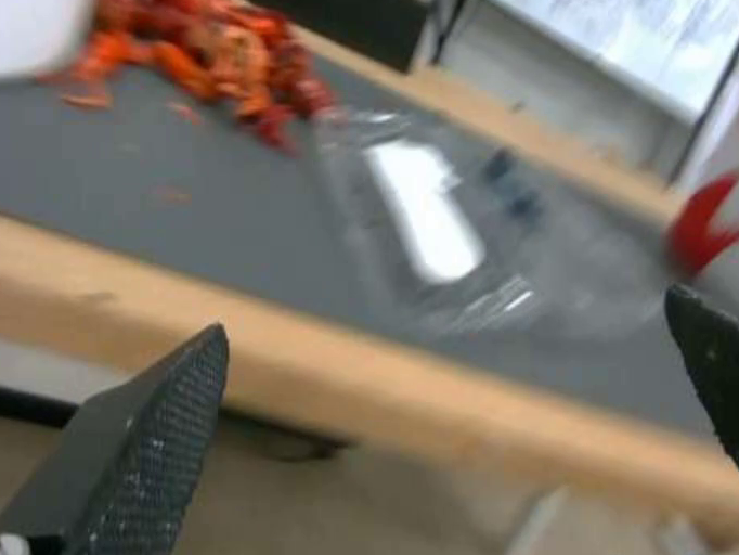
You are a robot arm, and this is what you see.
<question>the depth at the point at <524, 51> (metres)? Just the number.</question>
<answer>2.892</answer>
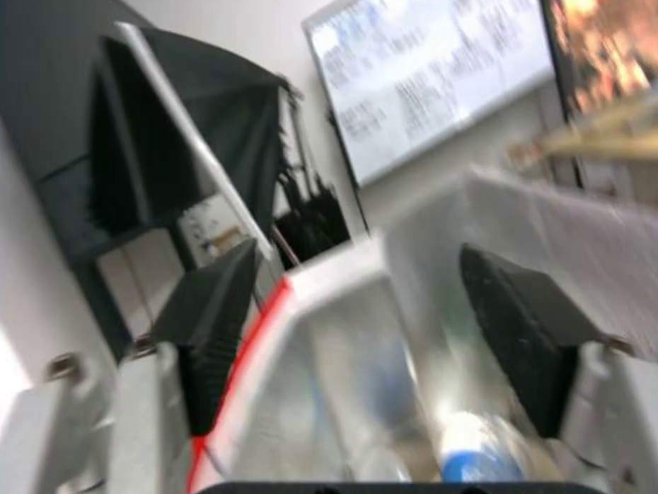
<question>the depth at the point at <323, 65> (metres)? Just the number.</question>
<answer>2.299</answer>
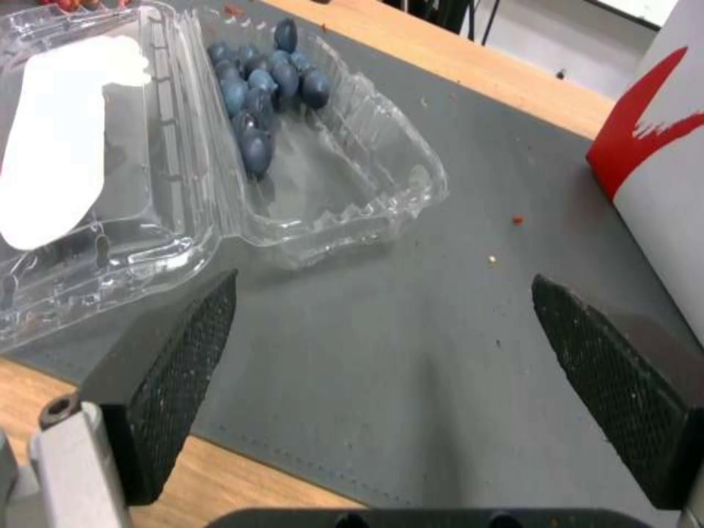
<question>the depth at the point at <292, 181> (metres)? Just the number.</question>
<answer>0.210</answer>
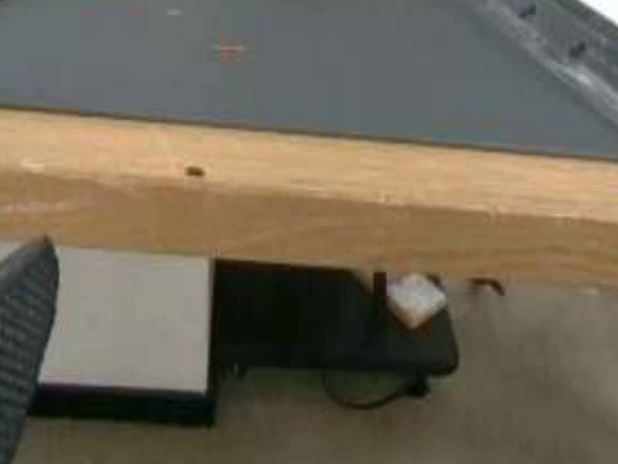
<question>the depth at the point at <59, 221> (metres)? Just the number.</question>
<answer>0.219</answer>
